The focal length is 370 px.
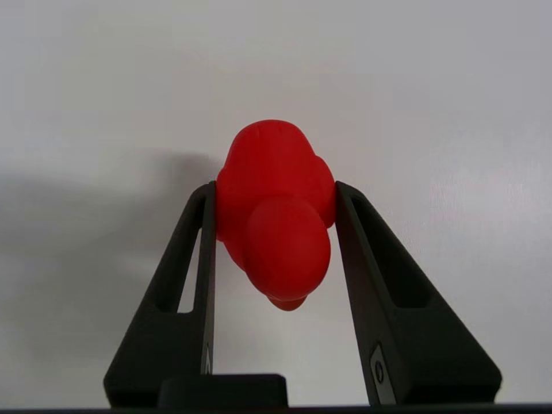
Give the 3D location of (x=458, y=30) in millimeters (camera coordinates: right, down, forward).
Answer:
(82, -80, 174)

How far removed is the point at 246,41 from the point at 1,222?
0.15m

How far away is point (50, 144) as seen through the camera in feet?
0.56

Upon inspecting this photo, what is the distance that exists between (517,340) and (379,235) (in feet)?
0.40

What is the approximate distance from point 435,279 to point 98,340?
161 mm

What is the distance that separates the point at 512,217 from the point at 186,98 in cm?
15.9

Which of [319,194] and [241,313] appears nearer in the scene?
[319,194]

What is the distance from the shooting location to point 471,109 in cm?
17.4

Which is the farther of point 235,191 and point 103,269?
point 103,269

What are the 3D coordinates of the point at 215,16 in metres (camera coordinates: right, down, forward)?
(-0.028, -0.089, 0.173)

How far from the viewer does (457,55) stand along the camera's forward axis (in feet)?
0.57

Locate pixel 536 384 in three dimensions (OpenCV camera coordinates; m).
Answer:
(0.117, 0.080, 0.173)

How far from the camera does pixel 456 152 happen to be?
174 millimetres

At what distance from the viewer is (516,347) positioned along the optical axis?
0.17 m

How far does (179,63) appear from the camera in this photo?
0.17m

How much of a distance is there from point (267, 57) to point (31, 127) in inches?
4.69

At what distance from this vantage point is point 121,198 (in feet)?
0.57

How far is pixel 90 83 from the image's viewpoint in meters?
0.17

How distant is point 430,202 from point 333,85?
2.72 inches

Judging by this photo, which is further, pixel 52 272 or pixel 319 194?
pixel 52 272

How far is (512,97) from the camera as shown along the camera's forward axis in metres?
0.17
